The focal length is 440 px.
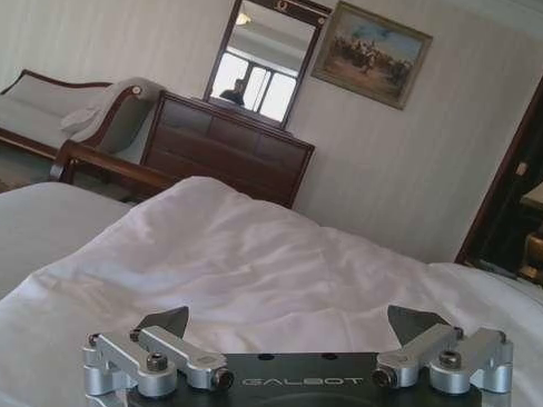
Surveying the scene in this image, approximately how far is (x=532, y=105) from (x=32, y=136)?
12.245 ft

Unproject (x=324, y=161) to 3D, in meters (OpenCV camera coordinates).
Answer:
(0.441, -0.346, 3.673)

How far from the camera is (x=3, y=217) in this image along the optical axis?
1129mm

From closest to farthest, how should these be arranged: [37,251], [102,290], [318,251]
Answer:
[102,290] → [37,251] → [318,251]

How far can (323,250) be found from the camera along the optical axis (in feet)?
4.142

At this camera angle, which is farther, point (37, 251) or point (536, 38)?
point (536, 38)

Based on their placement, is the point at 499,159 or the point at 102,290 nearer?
the point at 102,290

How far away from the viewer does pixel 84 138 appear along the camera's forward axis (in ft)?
9.393

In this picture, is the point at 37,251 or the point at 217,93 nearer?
the point at 37,251

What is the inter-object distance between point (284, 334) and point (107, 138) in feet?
8.592

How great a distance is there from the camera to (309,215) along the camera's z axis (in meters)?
3.737

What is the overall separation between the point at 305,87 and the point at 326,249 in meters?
2.514

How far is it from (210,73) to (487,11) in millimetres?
2242

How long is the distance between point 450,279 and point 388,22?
258.4cm

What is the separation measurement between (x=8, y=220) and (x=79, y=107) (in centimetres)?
252.5

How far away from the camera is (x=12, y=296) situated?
19.83 inches

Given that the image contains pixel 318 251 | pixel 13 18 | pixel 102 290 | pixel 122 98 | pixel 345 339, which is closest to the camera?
pixel 102 290

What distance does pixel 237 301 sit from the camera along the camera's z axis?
2.439 feet

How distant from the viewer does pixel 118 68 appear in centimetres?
350.2

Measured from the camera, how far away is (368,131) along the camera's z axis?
3635 millimetres

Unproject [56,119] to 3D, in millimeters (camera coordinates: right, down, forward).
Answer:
(-1556, -608, 3154)

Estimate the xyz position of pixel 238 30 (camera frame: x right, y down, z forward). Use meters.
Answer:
(-0.255, -1.349, 3.443)

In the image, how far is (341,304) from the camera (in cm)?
88.3
